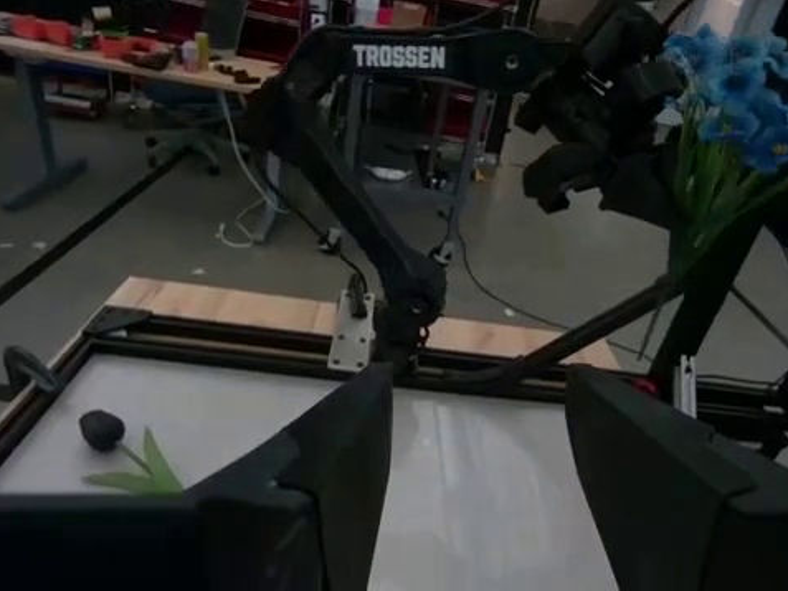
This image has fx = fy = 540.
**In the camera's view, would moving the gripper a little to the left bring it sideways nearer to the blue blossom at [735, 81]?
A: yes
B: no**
B

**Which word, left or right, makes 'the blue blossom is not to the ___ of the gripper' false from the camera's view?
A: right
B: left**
A

